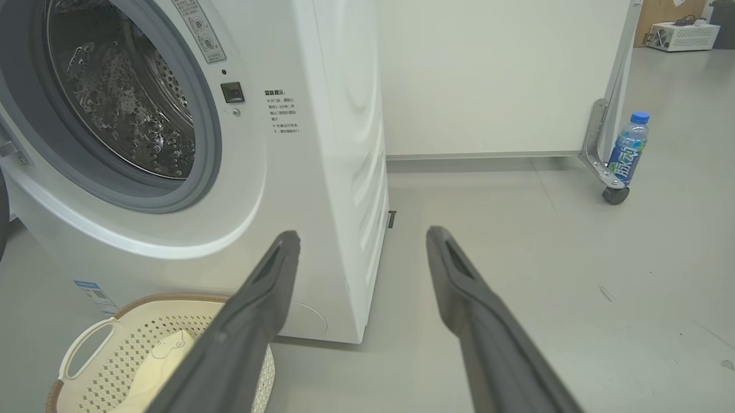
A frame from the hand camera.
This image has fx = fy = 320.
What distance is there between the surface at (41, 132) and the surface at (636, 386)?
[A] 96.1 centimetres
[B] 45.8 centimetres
A
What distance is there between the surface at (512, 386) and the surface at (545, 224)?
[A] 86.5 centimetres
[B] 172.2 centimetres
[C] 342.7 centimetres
A
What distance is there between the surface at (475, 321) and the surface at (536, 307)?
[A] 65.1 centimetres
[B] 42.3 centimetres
A
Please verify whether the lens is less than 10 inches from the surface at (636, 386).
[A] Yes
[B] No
B
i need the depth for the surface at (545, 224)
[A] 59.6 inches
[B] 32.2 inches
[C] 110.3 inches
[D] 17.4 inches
B
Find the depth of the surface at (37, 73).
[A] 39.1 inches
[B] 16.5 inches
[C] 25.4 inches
B
